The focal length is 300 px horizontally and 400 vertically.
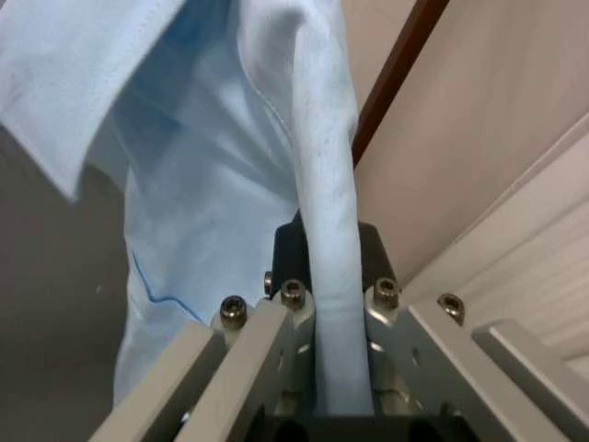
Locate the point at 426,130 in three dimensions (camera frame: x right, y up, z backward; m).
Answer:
(0.352, 0.180, -0.775)

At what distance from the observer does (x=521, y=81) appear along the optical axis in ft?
2.166

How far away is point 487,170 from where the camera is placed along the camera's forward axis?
802 millimetres

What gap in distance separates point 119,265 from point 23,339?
0.206 metres

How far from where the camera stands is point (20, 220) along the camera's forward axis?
711 mm

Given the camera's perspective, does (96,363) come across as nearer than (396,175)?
Yes

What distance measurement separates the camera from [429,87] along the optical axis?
71.1 cm

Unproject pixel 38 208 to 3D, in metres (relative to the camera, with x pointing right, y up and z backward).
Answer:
(-0.634, 0.025, -0.740)

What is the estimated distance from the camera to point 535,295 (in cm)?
61.2

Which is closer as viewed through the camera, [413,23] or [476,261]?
[413,23]

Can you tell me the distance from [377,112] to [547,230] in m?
0.405

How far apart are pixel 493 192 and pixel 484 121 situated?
0.190 m

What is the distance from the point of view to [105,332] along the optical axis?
0.655 metres

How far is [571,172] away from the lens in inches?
24.74

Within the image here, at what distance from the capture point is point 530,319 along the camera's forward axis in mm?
608

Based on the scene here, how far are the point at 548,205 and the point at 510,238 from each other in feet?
0.309

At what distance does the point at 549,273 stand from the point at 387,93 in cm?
42.5

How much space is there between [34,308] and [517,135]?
1150 millimetres

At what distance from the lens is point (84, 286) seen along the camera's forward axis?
0.687 m

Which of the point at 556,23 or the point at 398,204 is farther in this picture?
the point at 398,204

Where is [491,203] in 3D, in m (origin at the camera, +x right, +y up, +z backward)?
(0.568, 0.039, -0.840)
